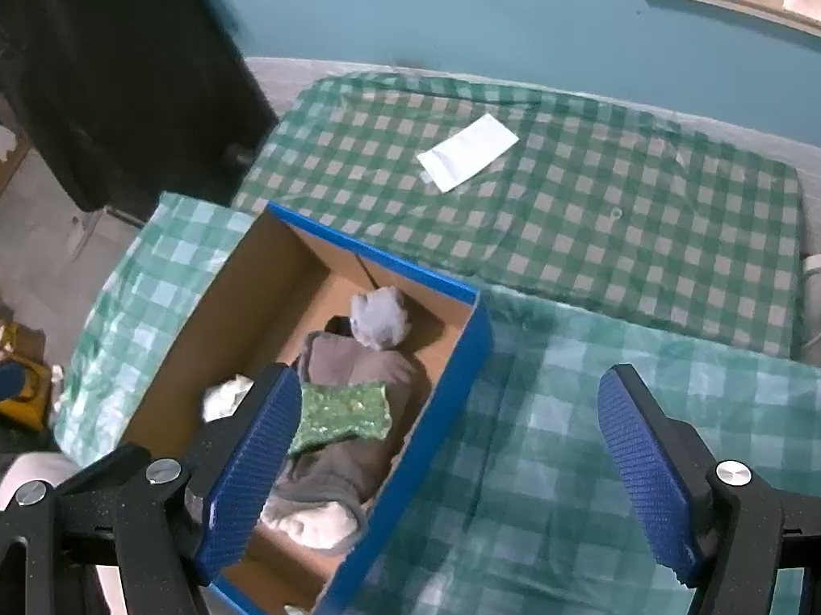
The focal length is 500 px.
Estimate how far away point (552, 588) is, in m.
0.337
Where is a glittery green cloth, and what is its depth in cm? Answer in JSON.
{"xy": [333, 412], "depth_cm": 34.0}
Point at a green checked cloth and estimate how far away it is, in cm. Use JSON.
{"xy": [612, 208], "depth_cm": 89.6}
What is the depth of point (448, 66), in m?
1.051
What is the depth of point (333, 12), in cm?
101.1
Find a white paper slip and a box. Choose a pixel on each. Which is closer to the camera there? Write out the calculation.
White paper slip: at (459, 157), depth: about 100.9 cm
Box: at (293, 274), depth: about 50.8 cm
Depths: 50.8 < 100.9
Closer to the camera: box
